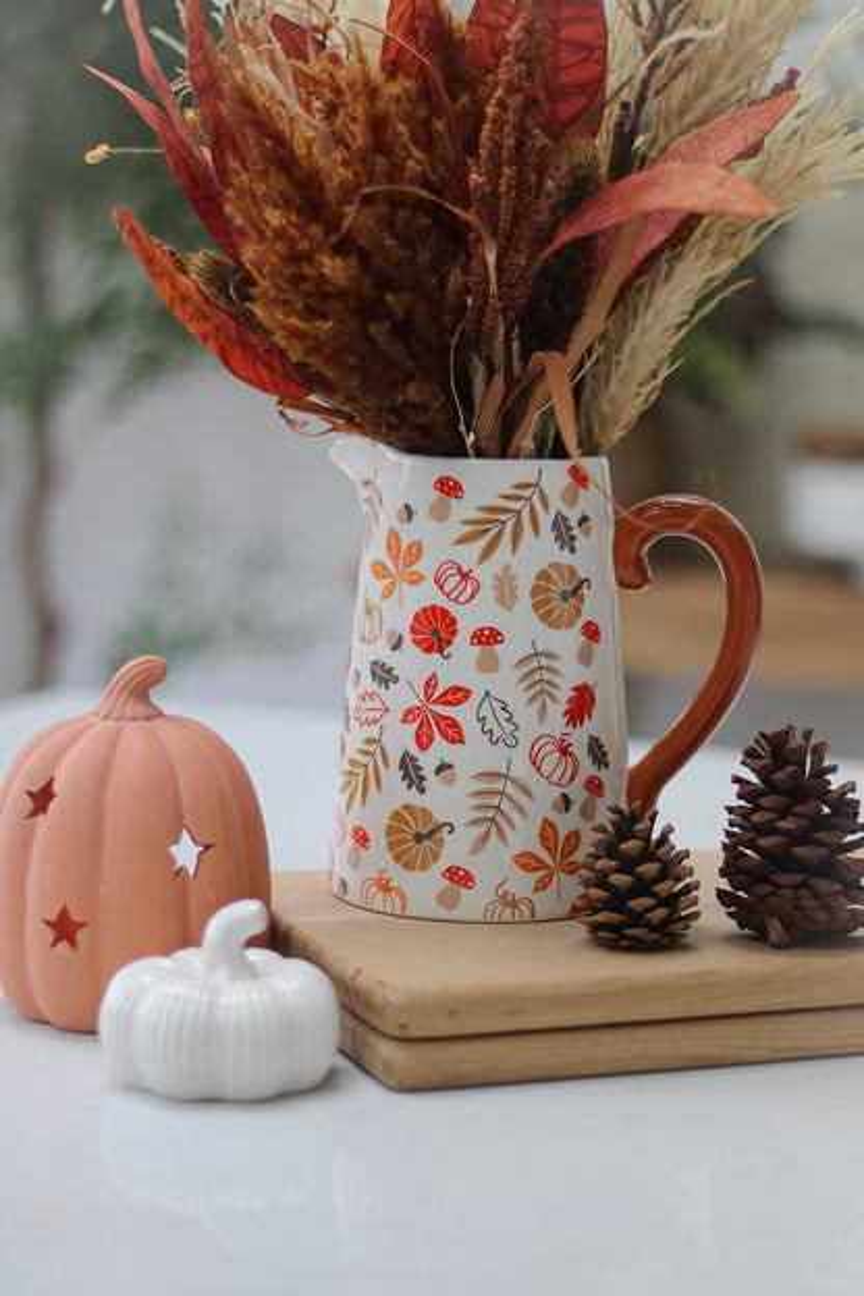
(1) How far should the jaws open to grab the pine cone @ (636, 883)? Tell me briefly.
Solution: I'd put it at 45 millimetres.
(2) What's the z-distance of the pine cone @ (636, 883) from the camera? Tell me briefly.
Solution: Roughly 952 millimetres from the viewpoint.
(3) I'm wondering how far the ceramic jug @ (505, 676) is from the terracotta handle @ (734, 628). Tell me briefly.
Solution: Straight line: 115 millimetres.
